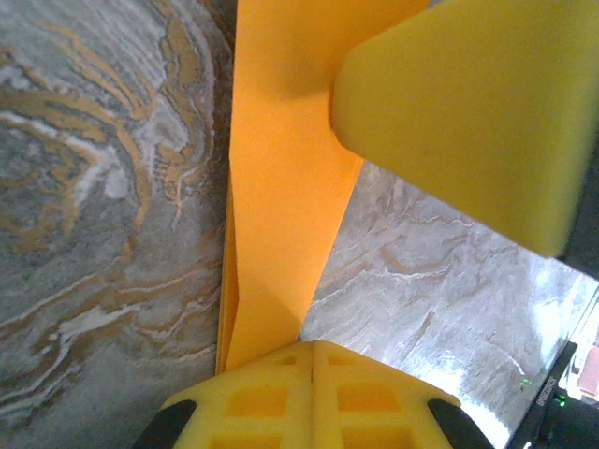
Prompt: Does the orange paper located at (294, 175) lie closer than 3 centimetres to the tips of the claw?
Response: no

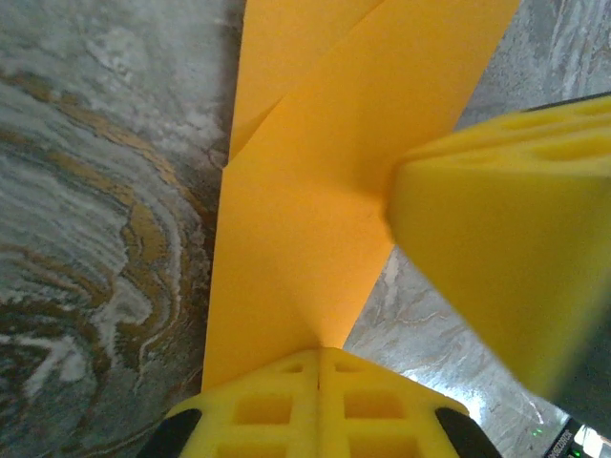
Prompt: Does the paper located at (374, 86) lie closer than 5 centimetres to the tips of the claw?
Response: no

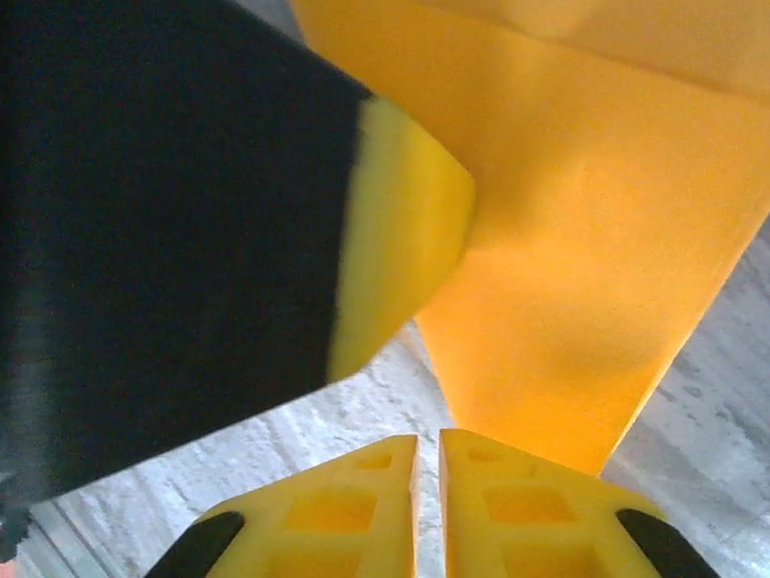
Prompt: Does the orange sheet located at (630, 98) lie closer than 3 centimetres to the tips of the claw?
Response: no

